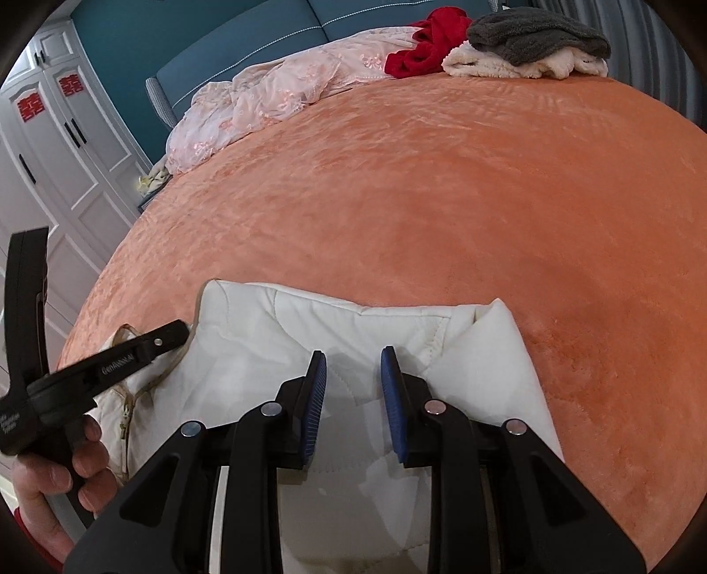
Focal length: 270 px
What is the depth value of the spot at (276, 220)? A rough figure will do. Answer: 26 cm
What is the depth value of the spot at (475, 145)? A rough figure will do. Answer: 23 cm
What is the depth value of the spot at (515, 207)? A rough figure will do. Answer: 16 cm
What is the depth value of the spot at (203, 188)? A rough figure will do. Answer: 51 cm
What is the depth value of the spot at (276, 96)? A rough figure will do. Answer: 72 cm
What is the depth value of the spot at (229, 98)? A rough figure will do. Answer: 76 cm
